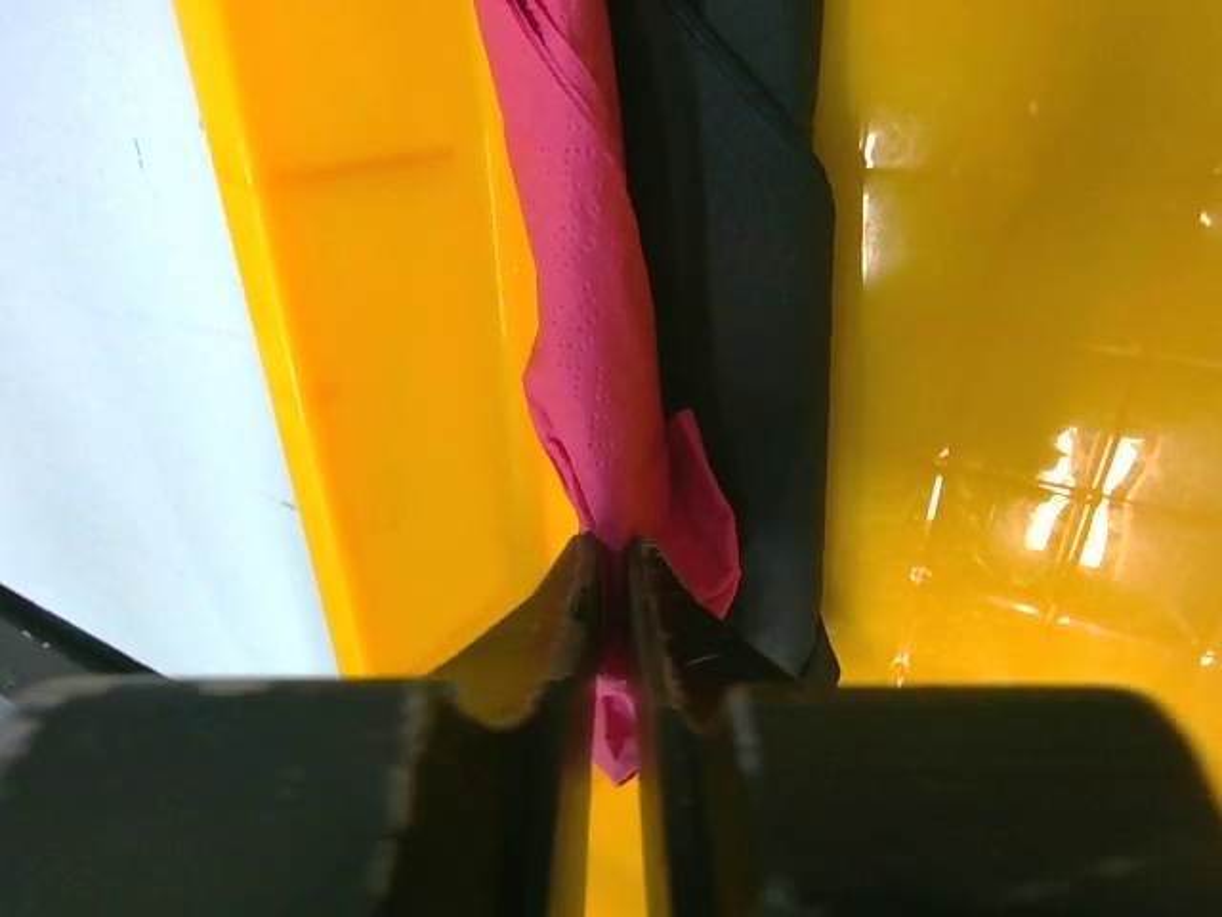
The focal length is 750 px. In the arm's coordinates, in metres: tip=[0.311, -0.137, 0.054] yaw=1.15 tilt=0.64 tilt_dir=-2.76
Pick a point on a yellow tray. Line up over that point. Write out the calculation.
Yellow tray: pixel (342, 285)
Where the gripper would land: (691, 469)
Offset right in the picture ≈ -0.054 m
Offset up in the picture ≈ 0.048 m
Picture right, in the arm's axes = (cos(yaw), sin(yaw)) = (cos(1.15), sin(1.15)) = (0.408, 0.913)
Picture up, in the arm's axes = (-sin(yaw), cos(yaw)) = (-0.913, 0.408)
Move = offset right × picture right + offset up × picture up = -0.054 × (0.408, 0.913) + 0.048 × (-0.913, 0.408) = (-0.066, -0.030) m
Goal = tip + move = (0.311, -0.137) + (-0.066, -0.030) = (0.245, -0.167) m
Distance to move = √((-0.066)² + (-0.030)²) = 0.072 m
Lined up to begin with (within 0.02 m)? 0.072 ≥ 0.02, so no
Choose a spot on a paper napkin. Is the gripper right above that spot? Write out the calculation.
Paper napkin: pixel (583, 285)
Where the gripper would land: (691, 469)
Offset right in the picture ≈ -0.006 m
Offset up in the picture ≈ 0.051 m
Picture right, in the arm's axes = (cos(yaw), sin(yaw)) = (cos(1.15), sin(1.15)) = (0.408, 0.913)
Picture up, in the arm's axes = (-sin(yaw), cos(yaw)) = (-0.913, 0.408)
Move = offset right × picture right + offset up × picture up = -0.006 × (0.408, 0.913) + 0.051 × (-0.913, 0.408) = (-0.049, 0.015) m
Goal = tip + move = (0.311, -0.137) + (-0.049, 0.015) = (0.262, -0.122) m
Distance to move = √((-0.049)² + 0.015²) = 0.051 m
Lined up (within 0.02 m)? 0.051 ≥ 0.02, so no
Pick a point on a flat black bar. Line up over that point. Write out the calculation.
Flat black bar: pixel (736, 285)
Where the gripper would land: (691, 469)
Offset right in the picture ≈ 0.013 m
Offset up in the picture ≈ 0.047 m
Picture right, in the arm's axes = (cos(yaw), sin(yaw)) = (cos(1.15), sin(1.15)) = (0.408, 0.913)
Picture up, in the arm's axes = (-sin(yaw), cos(yaw)) = (-0.913, 0.408)
Move = offset right × picture right + offset up × picture up = 0.013 × (0.408, 0.913) + 0.047 × (-0.913, 0.408) = (-0.038, 0.031) m
Goal = tip + move = (0.311, -0.137) + (-0.038, 0.031) = (0.273, -0.106) m
Distance to move = √((-0.038)² + 0.031²) = 0.049 m
Lined up to begin with (within 0.02 m)? 0.049 ≥ 0.02, so no
